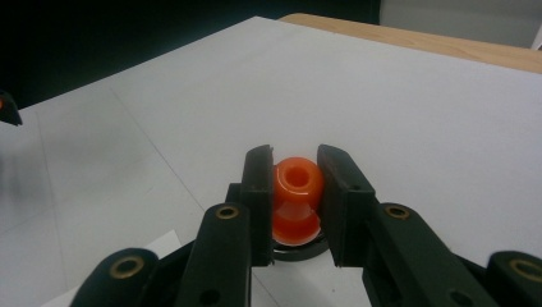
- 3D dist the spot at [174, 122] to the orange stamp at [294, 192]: 239 millimetres
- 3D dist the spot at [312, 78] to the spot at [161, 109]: 174 millimetres
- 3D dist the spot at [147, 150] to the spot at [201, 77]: 142 millimetres
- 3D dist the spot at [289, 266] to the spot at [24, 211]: 224 millimetres
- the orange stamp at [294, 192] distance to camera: 82 millimetres
